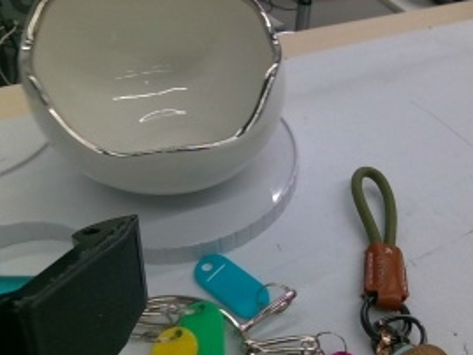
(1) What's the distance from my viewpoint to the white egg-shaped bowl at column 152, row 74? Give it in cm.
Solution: 25.0
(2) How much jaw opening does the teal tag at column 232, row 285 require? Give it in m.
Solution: 0.020
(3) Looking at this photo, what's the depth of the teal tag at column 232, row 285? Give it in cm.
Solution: 20.9
